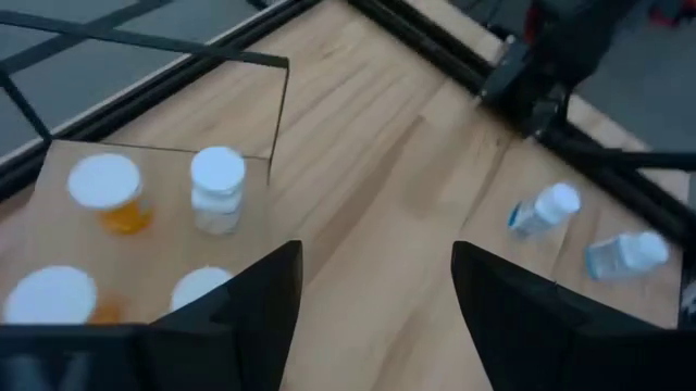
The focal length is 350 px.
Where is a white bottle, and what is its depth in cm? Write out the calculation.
Location: (626, 255)
Opposite edges: (621, 234), (632, 276)
Size in the image = √((632 − 621)² + (276 − 234)²) = 43 px
Actual size ≈ 5.6 cm
Distance from the camera = focal length × actual size / size in the image = 350 × 5.6 / 43 = 45.6 cm
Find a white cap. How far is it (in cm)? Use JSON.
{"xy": [104, 186], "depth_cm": 25.3}
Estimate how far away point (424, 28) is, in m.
0.621
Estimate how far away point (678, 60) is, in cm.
280.3
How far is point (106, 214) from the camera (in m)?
0.269
